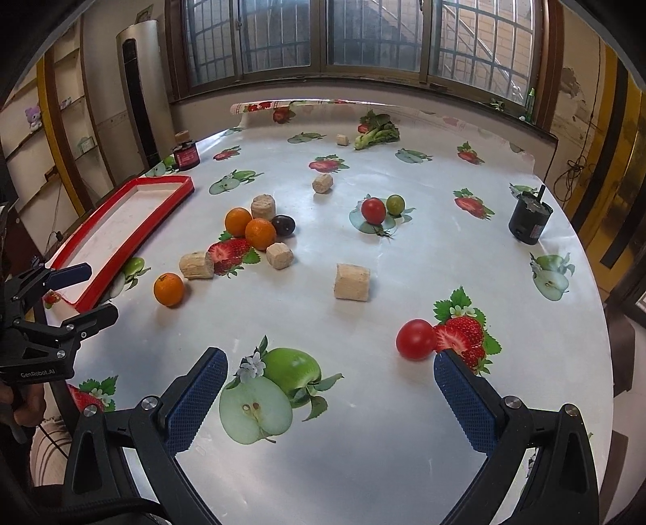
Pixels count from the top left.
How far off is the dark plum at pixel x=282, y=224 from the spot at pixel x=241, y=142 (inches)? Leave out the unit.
18

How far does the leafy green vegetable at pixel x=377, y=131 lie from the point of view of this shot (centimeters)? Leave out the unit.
51

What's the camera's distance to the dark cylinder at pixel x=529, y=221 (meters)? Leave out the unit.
0.27

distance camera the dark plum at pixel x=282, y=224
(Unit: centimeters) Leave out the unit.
27

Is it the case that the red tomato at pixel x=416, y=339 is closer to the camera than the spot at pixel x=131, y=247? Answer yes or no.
yes

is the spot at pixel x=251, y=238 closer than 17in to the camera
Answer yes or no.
yes

